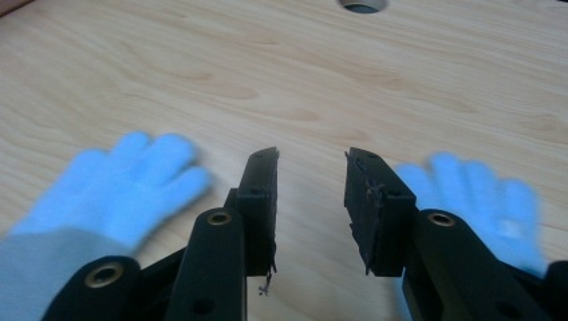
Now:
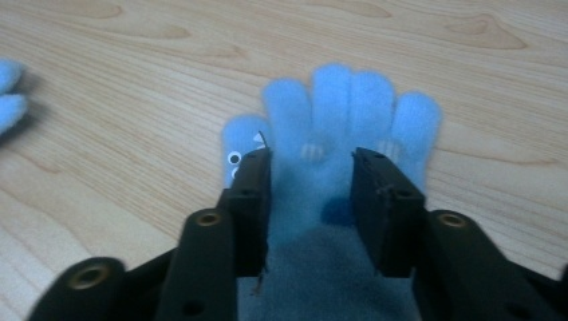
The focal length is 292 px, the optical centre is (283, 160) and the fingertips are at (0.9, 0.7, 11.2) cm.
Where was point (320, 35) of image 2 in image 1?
[425, 125]
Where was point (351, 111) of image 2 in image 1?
[472, 193]
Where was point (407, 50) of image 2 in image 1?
[495, 141]
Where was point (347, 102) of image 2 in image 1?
[466, 185]
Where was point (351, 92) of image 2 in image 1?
[467, 177]
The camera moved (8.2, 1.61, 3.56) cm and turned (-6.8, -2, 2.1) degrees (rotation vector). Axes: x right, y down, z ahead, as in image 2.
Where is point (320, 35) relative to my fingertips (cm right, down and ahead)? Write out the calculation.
Match in image 1: (425, 125)
Lens distortion: small
With the camera's turn undone = (425, 125) rotated by (6.8, 2, -2.1) degrees = (439, 83)
Disparity in x = 439 - 320 = 119 px
Pixels from centre = 439 - 283 = 156 px
Depth = (focal length · move right - pixels from centre · move ahead) / disparity = (292 · 8.2 - 156 · 3.56) / 119 = (2394.4 - 555.36) / 119 = 1839.04 / 119 = 15.5 cm
Right of the camera = (x - centre x) · depth / focal length = (320 - 283) · 15.5 / 292 = 2.0 cm
Down from the camera = (y - centre y) · depth / focal length = (35 - 160) · 15.5 / 292 = -6.6 cm
Offset = (right, down, depth) - fingertips = (2.0, -6.6, 15.5) - (0.9, 0.7, 11.2) = (1.1, -7.3, 4.3) cm
Is that point where the fingertips would close? no
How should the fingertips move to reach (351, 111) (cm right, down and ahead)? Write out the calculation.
Match in image 1: (472, 193)
Lens distortion: small
With the camera's turn undone = (472, 193) rotated by (6.8, 2, -2.1) degrees = (486, 151)
Disparity in x = 486 - 351 = 135 px
Pixels from centre = 486 - 283 = 203 px
Depth = (focal length · move right - pixels from centre · move ahead) / disparity = (292 · 8.2 - 203 · 3.56) / 135 = (2394.4 - 722.68) / 135 = 1671.72 / 135 = 12.4 cm
Right of the camera = (x - centre x) · depth / focal length = (351 - 283) · 12.4 / 292 = 2.9 cm
Down from the camera = (y - centre y) · depth / focal length = (111 - 160) · 12.4 / 292 = -2.1 cm
Offset = (right, down, depth) - fingertips = (2.9, -2.1, 12.4) - (0.9, 0.7, 11.2) = (2.0, -2.8, 1.2) cm
Is that point where the fingertips would close? no
